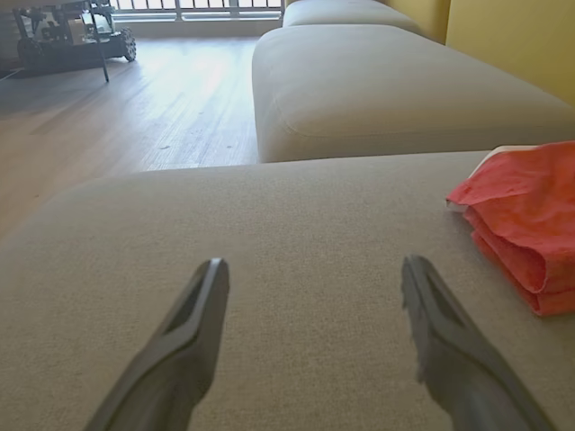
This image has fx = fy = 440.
Who is nearer to the camera, the surface at (165, 52) or the surface at (58, 135)?
Answer: That's the surface at (58, 135).
Using depth, how far is the surface at (58, 135) from the surface at (513, 311)? No need to be exact.
Answer: It's about 188 cm.
The surface at (438, 5) and the surface at (513, 311): which of them is farther from the lens?
Answer: Probably the surface at (438, 5).
In terms of depth, which comes first from the camera: the surface at (85, 326) or the surface at (444, 352)?
Answer: The surface at (444, 352) is nearer.
Compute the depth of the surface at (44, 230) in camera coordinates. No need to be exact.
Answer: Approximately 41 cm.
Kindly provide the distance between the surface at (165, 52) and the surface at (85, 326). No need to be exact.
Answer: Approximately 327 cm.
Any idea how far the surface at (44, 230) is from the surface at (444, 352)? No need to be exact.
Answer: It's about 42 cm.
